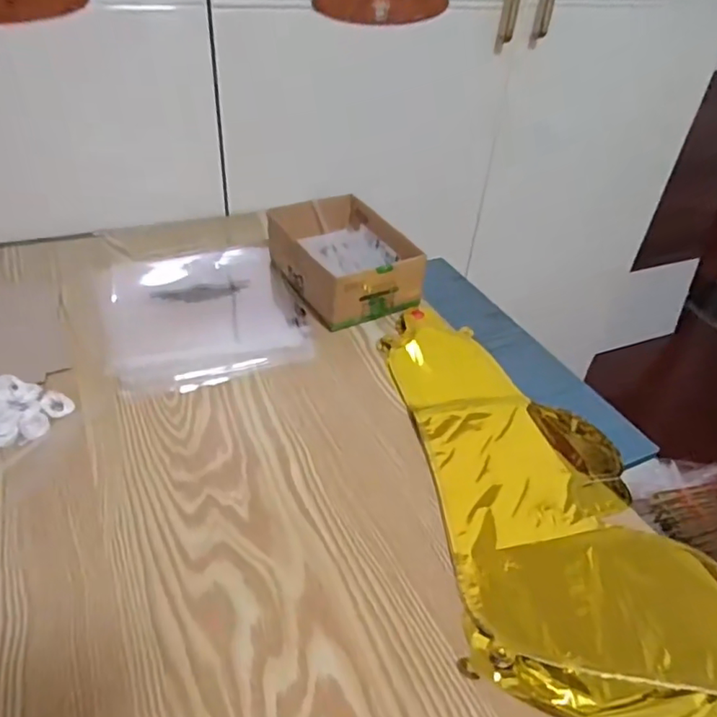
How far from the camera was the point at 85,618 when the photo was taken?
38.2 centimetres

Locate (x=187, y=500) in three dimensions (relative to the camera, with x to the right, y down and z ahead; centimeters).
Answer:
(-13.6, 11.4, 45.8)

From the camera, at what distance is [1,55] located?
26.63 inches

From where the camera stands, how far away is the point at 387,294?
65.0cm

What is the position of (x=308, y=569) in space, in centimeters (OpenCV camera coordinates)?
(-3.7, 15.4, 41.7)

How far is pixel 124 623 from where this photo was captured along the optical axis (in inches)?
15.01

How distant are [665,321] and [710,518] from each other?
4.620 ft

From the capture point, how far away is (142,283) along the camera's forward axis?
2.275 ft

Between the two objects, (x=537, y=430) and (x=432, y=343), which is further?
(x=432, y=343)

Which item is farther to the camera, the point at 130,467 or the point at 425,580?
the point at 130,467

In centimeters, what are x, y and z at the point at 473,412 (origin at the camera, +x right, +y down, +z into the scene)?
(10.8, 5.1, 53.7)

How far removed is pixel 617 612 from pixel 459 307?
0.41 metres

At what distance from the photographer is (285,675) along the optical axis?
0.36m

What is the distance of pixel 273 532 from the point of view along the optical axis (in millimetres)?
439

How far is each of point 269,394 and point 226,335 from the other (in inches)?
4.34

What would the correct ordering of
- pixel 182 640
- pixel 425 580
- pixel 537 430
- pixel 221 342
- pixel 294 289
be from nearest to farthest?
1. pixel 182 640
2. pixel 425 580
3. pixel 537 430
4. pixel 221 342
5. pixel 294 289

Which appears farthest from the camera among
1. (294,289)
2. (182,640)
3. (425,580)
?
(294,289)

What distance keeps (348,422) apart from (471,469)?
12.1 centimetres

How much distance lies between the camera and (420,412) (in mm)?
543

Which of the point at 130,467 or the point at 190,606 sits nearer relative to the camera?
the point at 190,606

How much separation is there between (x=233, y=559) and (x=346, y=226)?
1.597 ft

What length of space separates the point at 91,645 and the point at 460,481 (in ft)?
0.96

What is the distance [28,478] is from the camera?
0.47 meters
